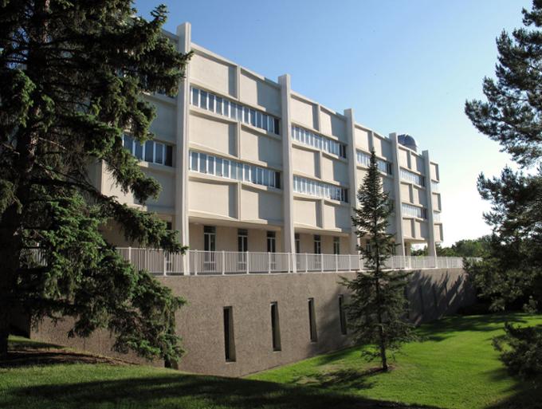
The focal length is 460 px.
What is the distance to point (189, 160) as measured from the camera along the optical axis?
21109mm

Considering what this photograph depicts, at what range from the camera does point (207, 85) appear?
22.2 meters

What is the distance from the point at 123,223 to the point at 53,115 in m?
2.75

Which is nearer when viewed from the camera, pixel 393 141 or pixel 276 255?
pixel 276 255

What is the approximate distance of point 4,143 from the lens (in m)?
9.45

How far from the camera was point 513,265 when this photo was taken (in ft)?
43.8

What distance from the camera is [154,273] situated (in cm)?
1547

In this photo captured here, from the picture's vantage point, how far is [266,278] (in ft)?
65.0

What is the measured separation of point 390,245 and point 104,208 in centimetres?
1354

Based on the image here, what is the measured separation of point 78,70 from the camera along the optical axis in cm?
1016

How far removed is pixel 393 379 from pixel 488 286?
509 cm

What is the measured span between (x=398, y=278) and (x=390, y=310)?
1582mm

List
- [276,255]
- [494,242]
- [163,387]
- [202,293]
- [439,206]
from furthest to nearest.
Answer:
[439,206], [276,255], [202,293], [494,242], [163,387]

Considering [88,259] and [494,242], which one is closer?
[88,259]

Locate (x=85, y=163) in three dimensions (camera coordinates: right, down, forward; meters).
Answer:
(-4.51, -1.01, 11.26)

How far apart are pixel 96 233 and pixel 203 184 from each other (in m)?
12.5

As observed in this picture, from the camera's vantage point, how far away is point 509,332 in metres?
12.8

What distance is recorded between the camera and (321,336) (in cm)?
2269

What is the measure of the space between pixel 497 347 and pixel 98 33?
12890 millimetres

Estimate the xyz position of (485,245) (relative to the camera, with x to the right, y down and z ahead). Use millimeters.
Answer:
(7542, 1461, 16297)

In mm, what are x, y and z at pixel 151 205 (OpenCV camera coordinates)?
(-4945, 33, 19062)

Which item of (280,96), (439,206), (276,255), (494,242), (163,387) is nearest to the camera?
(163,387)

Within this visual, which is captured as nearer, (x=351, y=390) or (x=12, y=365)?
(x=12, y=365)
